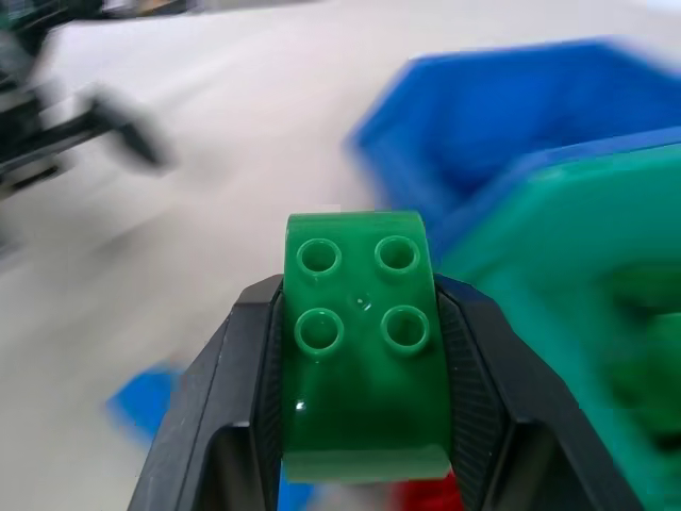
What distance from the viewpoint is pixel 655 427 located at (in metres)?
0.17

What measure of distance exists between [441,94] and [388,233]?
205mm

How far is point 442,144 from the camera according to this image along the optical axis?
0.29 m

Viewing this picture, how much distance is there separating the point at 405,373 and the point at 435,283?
0.81 inches

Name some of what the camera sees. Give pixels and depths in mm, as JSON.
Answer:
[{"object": "green toy block", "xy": [362, 341], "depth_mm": 80}]

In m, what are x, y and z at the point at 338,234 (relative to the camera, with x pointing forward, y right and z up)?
(0.093, 0.001, 0.004)

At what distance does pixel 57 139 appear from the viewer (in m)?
0.23

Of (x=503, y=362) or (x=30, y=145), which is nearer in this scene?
(x=503, y=362)

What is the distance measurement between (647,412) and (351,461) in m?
0.16

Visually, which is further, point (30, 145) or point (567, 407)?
point (30, 145)

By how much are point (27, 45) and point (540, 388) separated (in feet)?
0.86

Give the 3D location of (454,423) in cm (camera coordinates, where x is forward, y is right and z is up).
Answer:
(7.3, 2.1, -2.9)

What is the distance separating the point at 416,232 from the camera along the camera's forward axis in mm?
93

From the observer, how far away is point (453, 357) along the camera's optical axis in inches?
2.89

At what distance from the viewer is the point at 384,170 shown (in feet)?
0.83

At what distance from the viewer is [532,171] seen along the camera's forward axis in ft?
0.53

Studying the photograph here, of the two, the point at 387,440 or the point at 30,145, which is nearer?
the point at 387,440

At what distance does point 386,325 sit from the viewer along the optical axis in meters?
0.08
